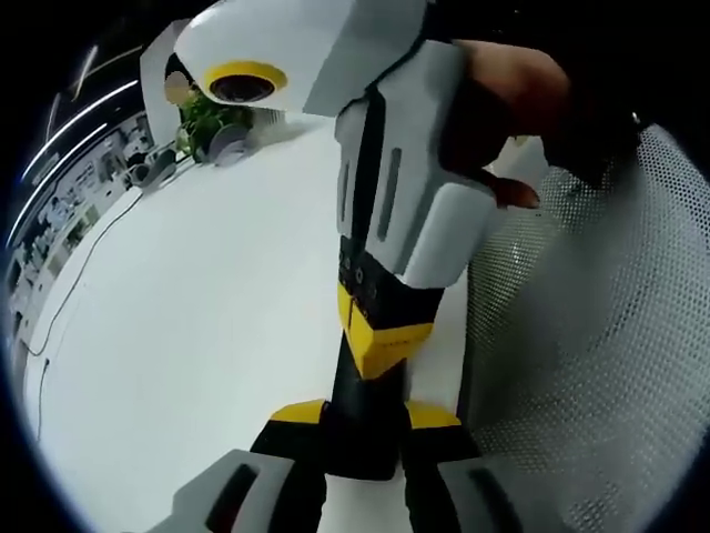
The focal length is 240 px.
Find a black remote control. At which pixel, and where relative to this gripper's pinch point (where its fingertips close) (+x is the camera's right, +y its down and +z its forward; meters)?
(357,391), offset (-0.002, 0.002, -0.017)

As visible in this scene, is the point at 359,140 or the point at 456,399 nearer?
the point at 359,140

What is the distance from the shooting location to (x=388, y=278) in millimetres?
69

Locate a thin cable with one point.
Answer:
(72,289)

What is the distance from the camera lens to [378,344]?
81 millimetres

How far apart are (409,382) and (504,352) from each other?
6.6 centimetres

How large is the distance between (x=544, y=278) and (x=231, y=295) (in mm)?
244

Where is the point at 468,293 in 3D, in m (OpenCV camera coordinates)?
(0.082, 0.007, 0.177)

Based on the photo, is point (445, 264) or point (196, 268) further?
point (196, 268)

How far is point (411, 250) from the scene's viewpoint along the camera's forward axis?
0.182 feet

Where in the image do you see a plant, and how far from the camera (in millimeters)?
[205,117], 355 millimeters

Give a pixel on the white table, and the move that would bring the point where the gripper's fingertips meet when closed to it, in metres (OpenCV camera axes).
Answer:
(200, 311), offset (-0.143, -0.027, 0.043)

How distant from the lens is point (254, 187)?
30.6 cm

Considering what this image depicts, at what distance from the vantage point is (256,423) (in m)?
0.116

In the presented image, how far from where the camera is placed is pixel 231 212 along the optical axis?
0.263 m

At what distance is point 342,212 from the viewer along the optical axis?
0.100 meters

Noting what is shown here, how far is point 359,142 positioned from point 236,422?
0.167 meters

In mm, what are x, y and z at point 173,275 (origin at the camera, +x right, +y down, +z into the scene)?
(-213, -10, 194)

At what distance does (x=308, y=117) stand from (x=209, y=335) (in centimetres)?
83.3

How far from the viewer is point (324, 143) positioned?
423mm

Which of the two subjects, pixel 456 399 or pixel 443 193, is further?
pixel 456 399
